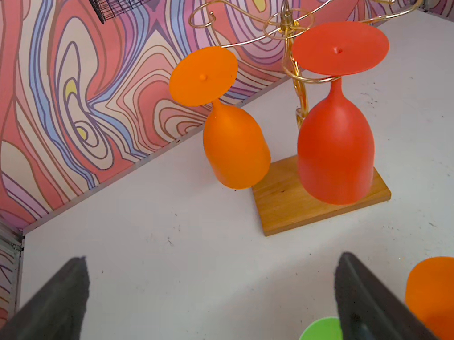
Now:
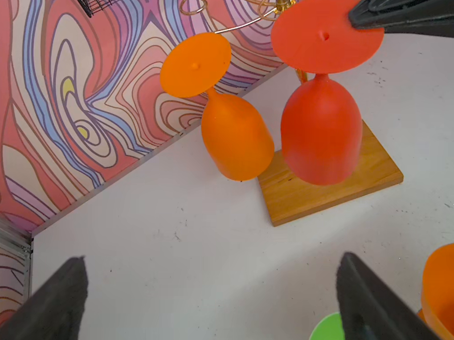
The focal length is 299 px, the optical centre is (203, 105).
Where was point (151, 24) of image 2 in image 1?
[156, 32]
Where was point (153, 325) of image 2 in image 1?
[143, 328]
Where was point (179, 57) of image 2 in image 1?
[188, 68]
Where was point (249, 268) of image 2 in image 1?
[240, 275]
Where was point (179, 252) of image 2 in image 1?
[172, 256]
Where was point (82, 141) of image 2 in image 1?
[80, 142]
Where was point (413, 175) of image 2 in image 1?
[400, 193]
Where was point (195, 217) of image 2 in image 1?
[189, 223]
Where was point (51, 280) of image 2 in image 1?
on the gripper
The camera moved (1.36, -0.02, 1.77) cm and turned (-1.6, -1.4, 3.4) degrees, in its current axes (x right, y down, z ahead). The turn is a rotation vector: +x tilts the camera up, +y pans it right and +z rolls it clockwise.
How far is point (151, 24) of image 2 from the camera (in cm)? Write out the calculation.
In image 1: (156, 32)
Lens distortion: small
With the camera's turn undone = (156, 32) rotated by (1.6, 1.4, -3.4) degrees = (159, 26)
Shift in x = 159 - 151 = 8 px, too small to triangulate
Depth ≈ 60.5 cm
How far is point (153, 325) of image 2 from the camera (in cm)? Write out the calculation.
In image 1: (143, 328)
Lens distortion: small, but non-square pixels can throw off triangulation
Depth ≈ 46.9 cm
